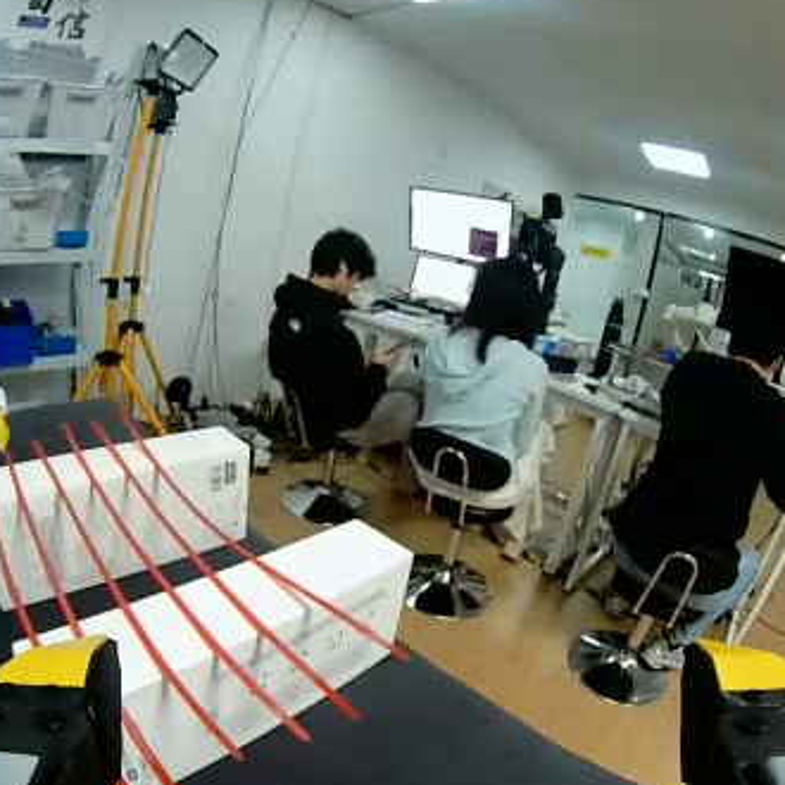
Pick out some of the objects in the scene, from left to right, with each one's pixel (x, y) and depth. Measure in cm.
- white storage bin: [77, 112], 126.8 cm
- computer monitor: [436, 279], 260.7 cm
- black stool: [441, 586], 175.2 cm
- computer monitor: [450, 224], 242.8 cm
- black stool: [610, 664], 145.1 cm

